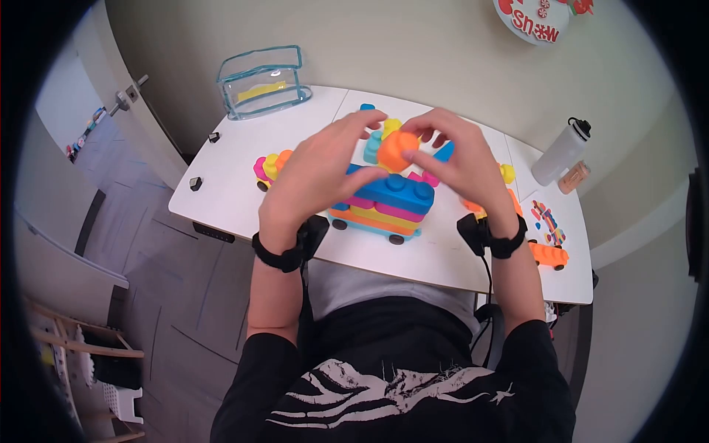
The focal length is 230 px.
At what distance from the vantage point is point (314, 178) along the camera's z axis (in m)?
0.214

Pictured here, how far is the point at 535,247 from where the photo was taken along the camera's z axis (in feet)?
1.475

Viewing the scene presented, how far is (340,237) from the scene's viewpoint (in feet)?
1.576

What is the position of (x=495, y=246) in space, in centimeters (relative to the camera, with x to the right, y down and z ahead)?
(18.7, 2.9, 26.9)

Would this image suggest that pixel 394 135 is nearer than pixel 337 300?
Yes

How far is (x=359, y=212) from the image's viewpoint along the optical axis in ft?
1.393

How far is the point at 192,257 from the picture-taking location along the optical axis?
113.3cm

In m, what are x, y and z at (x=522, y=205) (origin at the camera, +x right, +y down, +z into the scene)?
(0.496, -0.061, 0.555)

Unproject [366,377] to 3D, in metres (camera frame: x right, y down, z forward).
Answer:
(0.009, 0.208, 0.257)

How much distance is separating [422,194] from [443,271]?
22.2 cm

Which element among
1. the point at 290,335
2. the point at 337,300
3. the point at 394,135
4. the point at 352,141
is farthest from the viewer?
the point at 337,300

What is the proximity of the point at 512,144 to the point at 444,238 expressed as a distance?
20.74 inches

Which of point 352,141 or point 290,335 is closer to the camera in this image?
point 352,141

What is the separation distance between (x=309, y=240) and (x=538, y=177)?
0.765 meters

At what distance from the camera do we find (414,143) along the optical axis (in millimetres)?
262

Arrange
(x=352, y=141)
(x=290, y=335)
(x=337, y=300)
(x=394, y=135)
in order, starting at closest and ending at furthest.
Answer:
(x=352, y=141) → (x=394, y=135) → (x=290, y=335) → (x=337, y=300)

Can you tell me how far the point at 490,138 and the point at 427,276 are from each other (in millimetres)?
579

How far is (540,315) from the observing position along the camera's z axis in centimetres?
27.2

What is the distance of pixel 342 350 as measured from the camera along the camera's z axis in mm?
316

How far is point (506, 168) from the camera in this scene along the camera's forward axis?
0.490m

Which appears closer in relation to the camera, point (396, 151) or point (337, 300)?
point (396, 151)

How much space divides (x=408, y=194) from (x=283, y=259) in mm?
206

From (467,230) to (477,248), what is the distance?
4.2 cm
